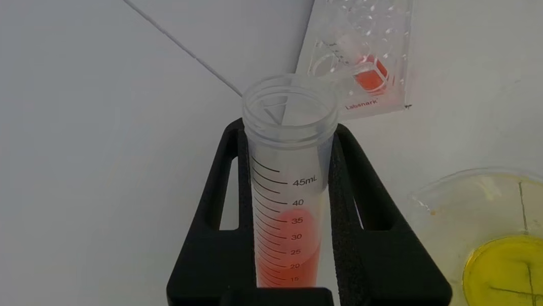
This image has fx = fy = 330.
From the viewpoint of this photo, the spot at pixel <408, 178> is 31.1 centimetres away.
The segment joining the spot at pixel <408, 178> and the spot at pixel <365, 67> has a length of 11.1 centimetres.
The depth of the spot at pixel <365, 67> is 30.2 centimetres.
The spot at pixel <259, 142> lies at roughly 11.1 centimetres from the camera.
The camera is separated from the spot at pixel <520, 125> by 26.9 centimetres.
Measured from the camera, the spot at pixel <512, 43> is 30.0 centimetres away.
